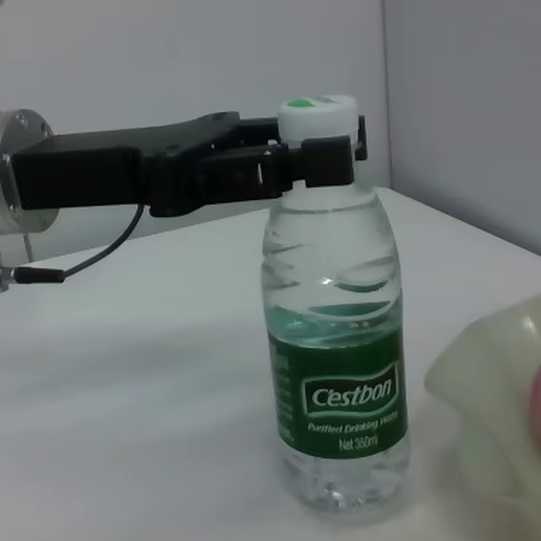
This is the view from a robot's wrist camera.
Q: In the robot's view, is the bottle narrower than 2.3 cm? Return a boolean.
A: false
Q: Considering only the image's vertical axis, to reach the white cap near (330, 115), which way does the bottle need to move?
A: up
